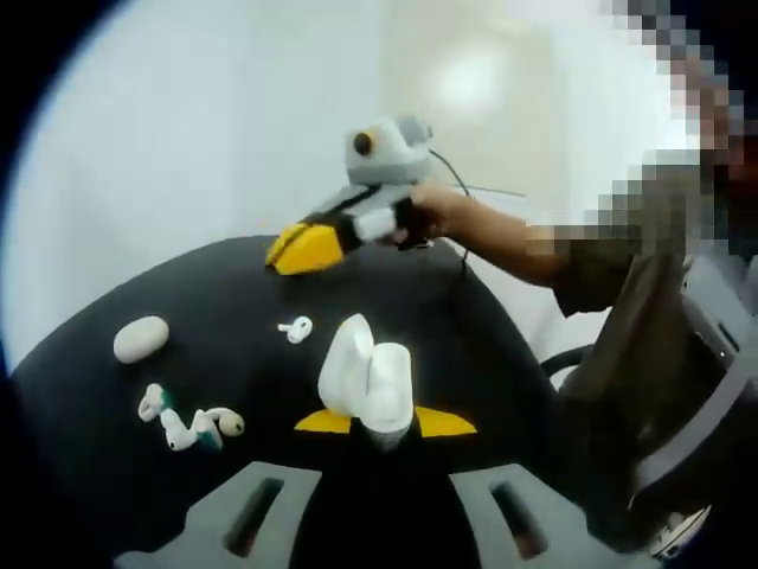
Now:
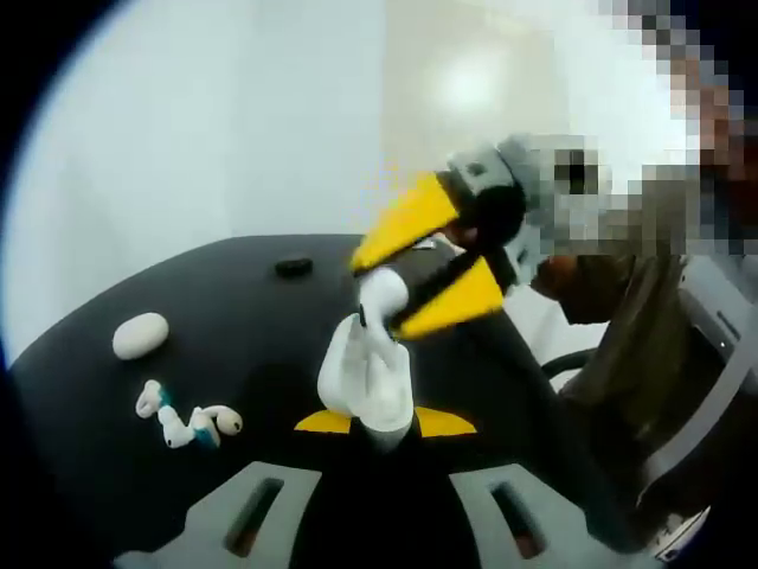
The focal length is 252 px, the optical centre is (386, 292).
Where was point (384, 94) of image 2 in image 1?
[383, 93]
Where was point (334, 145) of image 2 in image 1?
[333, 145]
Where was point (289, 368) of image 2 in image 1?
[290, 369]
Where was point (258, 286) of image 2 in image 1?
[259, 287]
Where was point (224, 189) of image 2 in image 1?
[224, 190]
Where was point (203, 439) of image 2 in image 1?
[205, 441]
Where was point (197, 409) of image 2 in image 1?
[199, 412]
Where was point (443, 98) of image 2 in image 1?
[442, 97]
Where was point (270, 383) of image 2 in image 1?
[271, 384]
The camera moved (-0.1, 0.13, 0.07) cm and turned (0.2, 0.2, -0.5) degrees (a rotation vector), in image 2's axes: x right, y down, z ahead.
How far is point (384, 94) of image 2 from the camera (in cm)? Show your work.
In image 1: (383, 93)
Lens distortion: too large to triangulate
Depth by eye ~ 57.1 cm
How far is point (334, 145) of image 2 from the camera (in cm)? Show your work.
In image 1: (333, 145)
Lens distortion: too large to triangulate
Depth by eye ~ 64.3 cm
